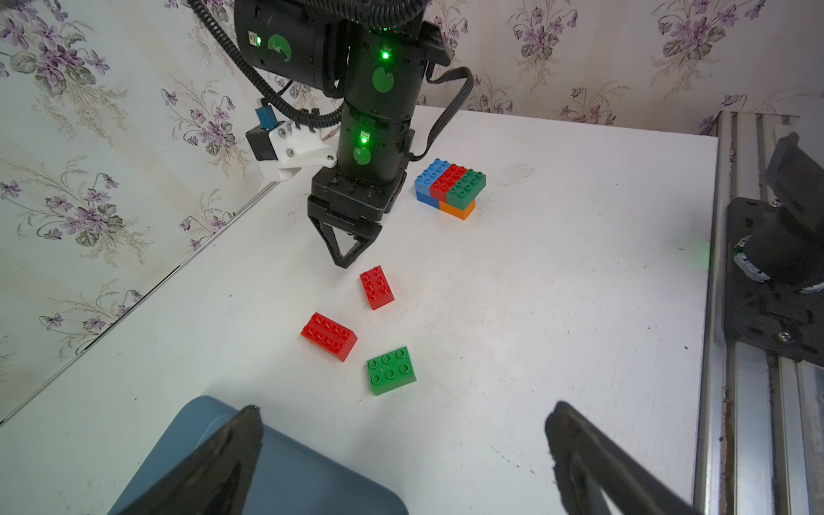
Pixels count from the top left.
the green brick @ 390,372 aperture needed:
48 mm
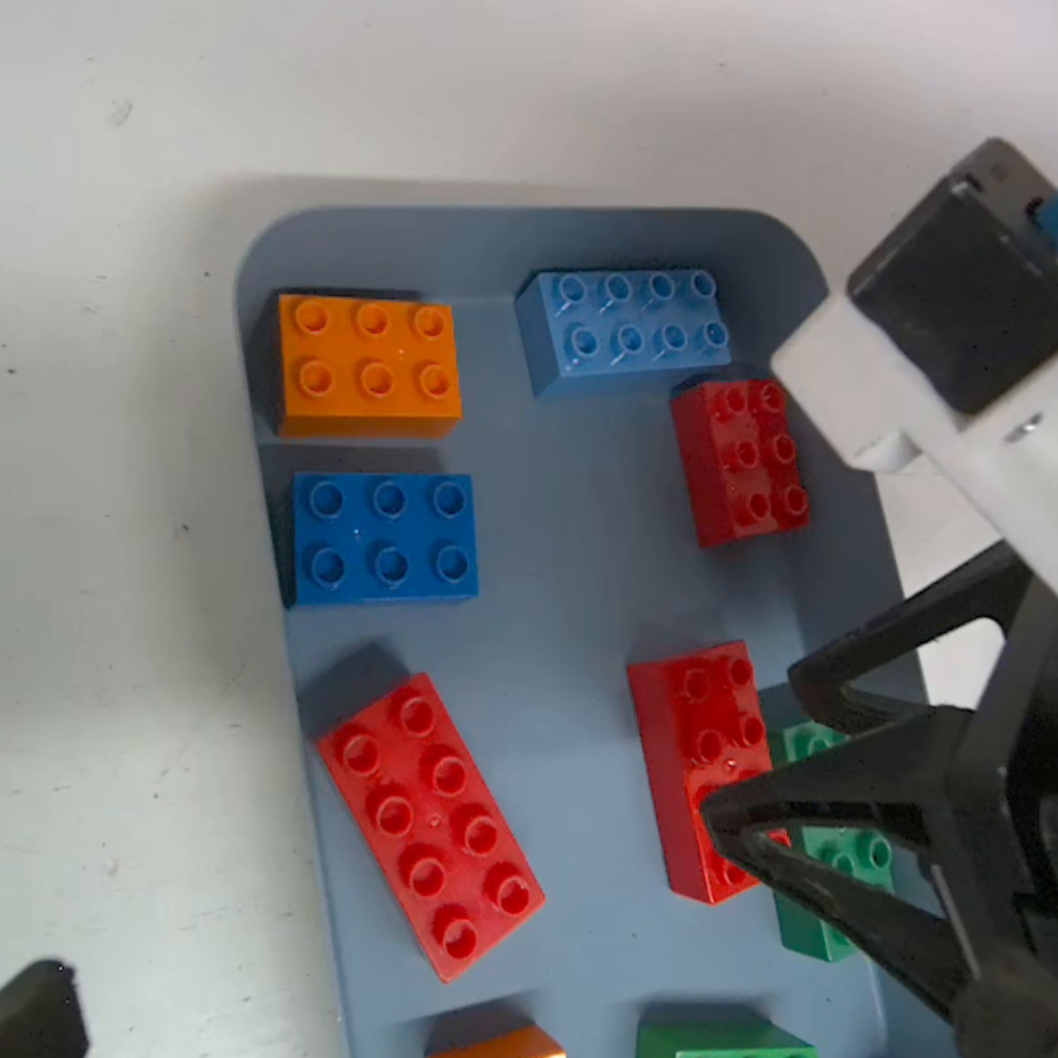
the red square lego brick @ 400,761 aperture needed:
31 mm
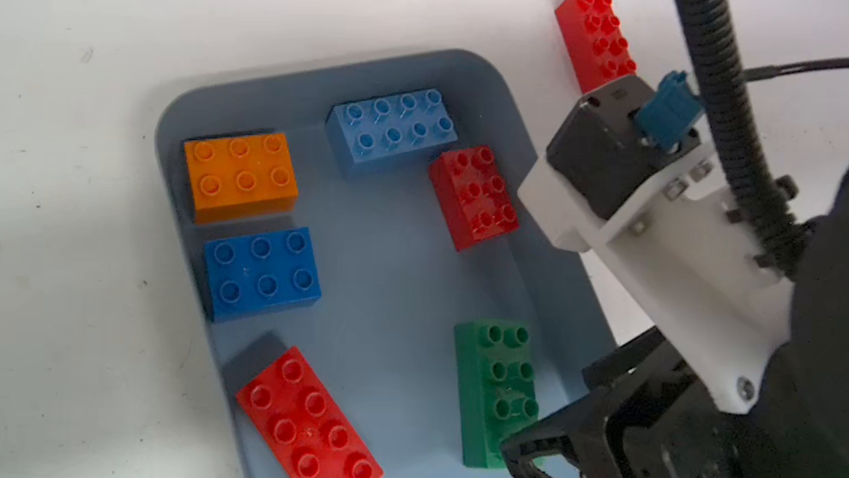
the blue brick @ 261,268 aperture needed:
32 mm
